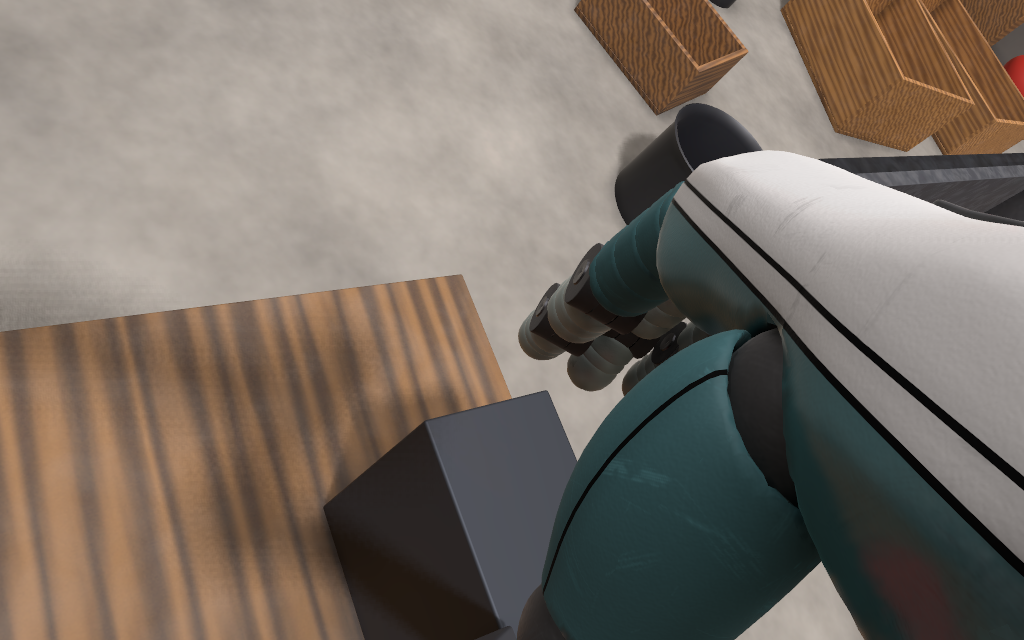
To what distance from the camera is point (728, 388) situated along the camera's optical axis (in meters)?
0.090

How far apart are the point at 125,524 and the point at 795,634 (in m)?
1.630

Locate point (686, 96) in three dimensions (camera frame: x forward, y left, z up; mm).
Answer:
(2443, -539, 690)

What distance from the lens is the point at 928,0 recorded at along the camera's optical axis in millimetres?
3662

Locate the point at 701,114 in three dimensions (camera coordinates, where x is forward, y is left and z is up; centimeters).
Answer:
(207.9, -49.8, 54.0)

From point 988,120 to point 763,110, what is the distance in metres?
1.157

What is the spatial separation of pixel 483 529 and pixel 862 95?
291.2 centimetres

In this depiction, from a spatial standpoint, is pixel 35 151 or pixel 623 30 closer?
pixel 35 151

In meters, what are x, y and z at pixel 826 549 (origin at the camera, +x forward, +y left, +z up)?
(0.075, -0.030, -0.022)

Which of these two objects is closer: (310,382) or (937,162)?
(310,382)

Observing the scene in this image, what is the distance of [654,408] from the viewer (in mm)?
93

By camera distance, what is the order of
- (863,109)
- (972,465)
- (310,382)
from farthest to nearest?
(863,109) → (310,382) → (972,465)

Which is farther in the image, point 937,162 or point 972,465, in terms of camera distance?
point 937,162

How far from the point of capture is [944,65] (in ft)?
10.060

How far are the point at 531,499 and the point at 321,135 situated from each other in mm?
1430

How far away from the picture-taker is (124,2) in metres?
1.614

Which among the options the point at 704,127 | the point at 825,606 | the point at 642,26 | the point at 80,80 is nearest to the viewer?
the point at 80,80

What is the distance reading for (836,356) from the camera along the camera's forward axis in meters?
0.074

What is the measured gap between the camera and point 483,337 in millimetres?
713

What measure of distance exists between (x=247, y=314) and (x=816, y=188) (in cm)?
56.0

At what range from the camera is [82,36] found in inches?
60.21

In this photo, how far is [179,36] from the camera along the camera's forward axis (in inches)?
64.77

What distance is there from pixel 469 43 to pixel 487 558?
6.253ft
